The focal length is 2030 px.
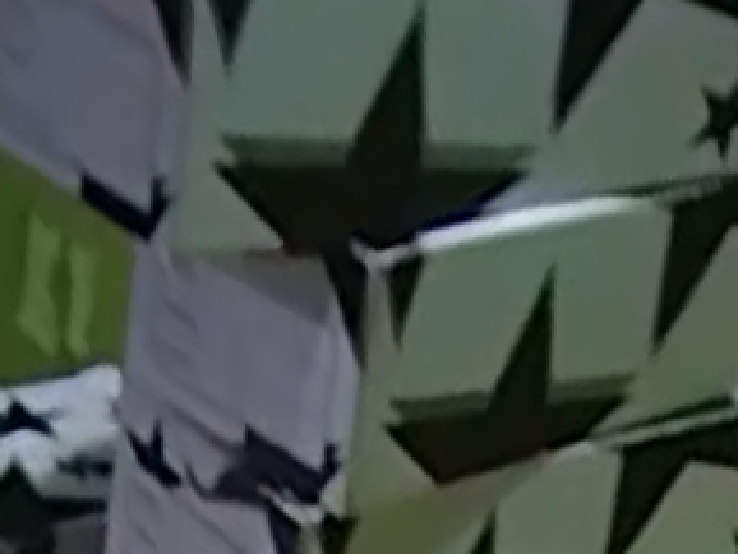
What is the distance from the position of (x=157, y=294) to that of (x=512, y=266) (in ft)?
0.374

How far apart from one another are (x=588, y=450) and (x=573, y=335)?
0.055m

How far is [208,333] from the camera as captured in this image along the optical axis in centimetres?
65.8

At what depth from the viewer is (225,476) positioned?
0.710 meters

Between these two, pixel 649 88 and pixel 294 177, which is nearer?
pixel 294 177

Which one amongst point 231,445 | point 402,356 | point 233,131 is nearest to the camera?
point 233,131

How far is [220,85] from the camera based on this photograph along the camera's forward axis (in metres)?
0.567

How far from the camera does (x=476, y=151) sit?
25.27 inches

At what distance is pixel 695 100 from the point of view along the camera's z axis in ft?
2.300

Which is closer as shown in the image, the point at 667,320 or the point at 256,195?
the point at 256,195

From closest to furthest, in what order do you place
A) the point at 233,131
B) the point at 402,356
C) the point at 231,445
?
the point at 233,131 < the point at 402,356 < the point at 231,445

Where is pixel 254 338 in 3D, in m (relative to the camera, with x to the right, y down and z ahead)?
(-0.037, 0.020, 0.649)

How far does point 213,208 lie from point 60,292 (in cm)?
78.9

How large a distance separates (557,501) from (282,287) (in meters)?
0.158

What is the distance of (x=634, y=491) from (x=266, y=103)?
25.3 cm

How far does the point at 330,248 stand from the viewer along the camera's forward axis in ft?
2.045

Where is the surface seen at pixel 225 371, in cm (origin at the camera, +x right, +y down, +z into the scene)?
(-4.7, 3.1, 67.3)

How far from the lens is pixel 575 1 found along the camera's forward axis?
645 millimetres

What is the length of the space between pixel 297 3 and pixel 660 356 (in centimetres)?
22.9

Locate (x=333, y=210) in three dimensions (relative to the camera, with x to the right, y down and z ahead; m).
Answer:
(-0.011, -0.020, 0.612)

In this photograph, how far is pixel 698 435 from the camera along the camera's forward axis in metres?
0.768

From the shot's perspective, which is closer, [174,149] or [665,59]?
[174,149]

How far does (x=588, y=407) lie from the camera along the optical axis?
2.356ft
